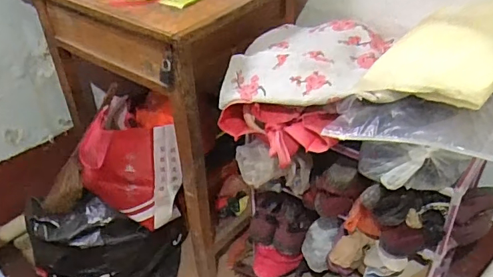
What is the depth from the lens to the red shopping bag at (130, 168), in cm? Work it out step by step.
Edges: (104, 107), (156, 229)
Physical size across the view ≈ 34.4 cm
Size in pixels = √((156 − 104)² + (229 − 107)²) = 133 px
Focal length ≈ 470 px
Depth = focal length × physical size / size in pixels = 470 × 34.4 / 133 = 121.6 cm
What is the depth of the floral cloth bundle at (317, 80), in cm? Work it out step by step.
Edges: (362, 23), (282, 167)
Physical size across the view ≈ 32.8 cm
Size in pixels = √((362 − 282)² + (167 − 23)²) = 165 px
Depth = focal length × physical size / size in pixels = 470 × 32.8 / 165 = 93.4 cm
